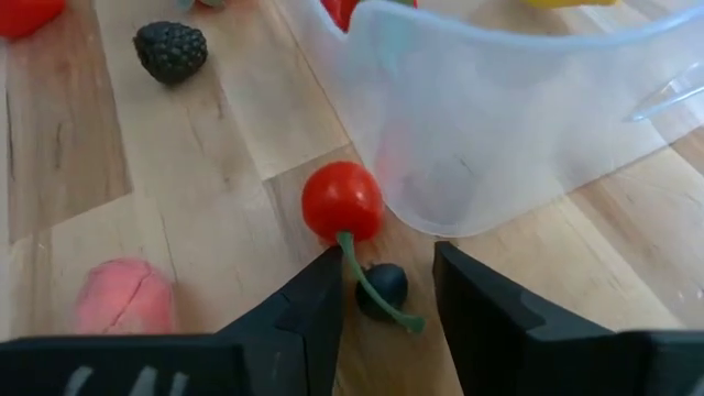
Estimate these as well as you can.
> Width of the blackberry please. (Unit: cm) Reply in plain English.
I'd estimate 2.7 cm.
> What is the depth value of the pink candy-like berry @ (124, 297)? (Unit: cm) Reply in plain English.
I'd say 9.0 cm.
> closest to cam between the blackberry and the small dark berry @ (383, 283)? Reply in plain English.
That's the small dark berry.
